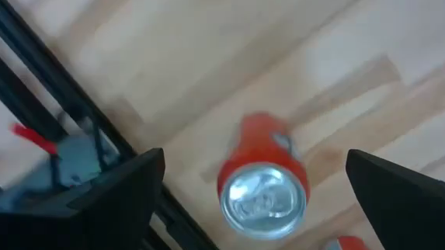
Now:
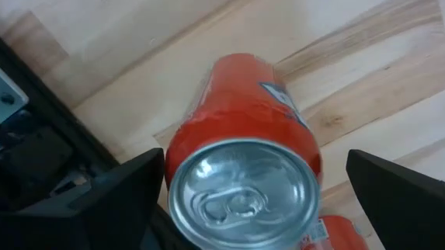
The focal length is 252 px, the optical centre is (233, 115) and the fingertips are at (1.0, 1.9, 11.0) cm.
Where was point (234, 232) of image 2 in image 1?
[258, 223]
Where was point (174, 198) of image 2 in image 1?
[224, 203]
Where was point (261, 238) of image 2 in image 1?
[273, 224]
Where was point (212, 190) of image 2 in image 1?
[244, 196]
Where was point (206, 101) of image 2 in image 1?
[237, 145]
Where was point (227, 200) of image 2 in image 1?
[254, 201]
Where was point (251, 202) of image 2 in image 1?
[267, 202]
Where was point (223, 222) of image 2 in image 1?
[250, 214]
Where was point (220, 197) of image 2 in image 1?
[250, 200]
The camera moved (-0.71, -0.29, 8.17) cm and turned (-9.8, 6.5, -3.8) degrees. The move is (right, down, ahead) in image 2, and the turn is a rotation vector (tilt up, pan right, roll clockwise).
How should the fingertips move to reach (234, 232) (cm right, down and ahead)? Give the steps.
Same point in image 1: (258, 223)
Lens distortion: small
Without the rotation = (258, 223) rotated by (9.8, -6.5, 3.8) degrees = (223, 175)
Disparity in y = 175 - 232 = -57 px
Pixels from centre = 175 - 115 = 60 px
Depth = (focal length × move down - pixels from centre × move ahead) / disparity = (252 × (-0.29) - 60 × 8.17) / (-57) = (-73.08 - 490.2) / (-57) = -563.28 / (-57) = 9.9 cm
Right of the camera = (x - centre x) × depth / focal length = (234 - 233) × 9.9 / 252 = 0.0 cm
Down from the camera = (y - centre y) × depth / focal length = (232 - 115) × 9.9 / 252 = 4.6 cm
Offset = (right, down, depth) - fingertips = (0.0, 4.6, 9.9) - (1.0, 1.9, 11.0) = (-1.0, 2.7, -1.1) cm
Would closing now pinch that exact spot? no
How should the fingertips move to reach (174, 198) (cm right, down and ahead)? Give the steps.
Same point in image 1: (224, 203)
Lens distortion: small
Without the rotation = (224, 203) rotated by (9.8, -6.5, 3.8) degrees = (192, 156)
Disparity in y = 156 - 198 = -42 px
Pixels from centre = 156 - 115 = 41 px
Depth = (focal length × move down - pixels from centre × move ahead) / disparity = (252 × (-0.29) - 41 × 8.17) / (-42) = (-73.08 - 334.97) / (-42) = -408.05 / (-42) = 9.7 cm
Right of the camera = (x - centre x) × depth / focal length = (174 - 233) × 9.7 / 252 = -2.3 cm
Down from the camera = (y - centre y) × depth / focal length = (198 - 115) × 9.7 / 252 = 3.2 cm
Offset = (right, down, depth) - fingertips = (-2.3, 3.2, 9.7) - (1.0, 1.9, 11.0) = (-3.3, 1.3, -1.3) cm
Would closing now pinch that exact spot? maybe
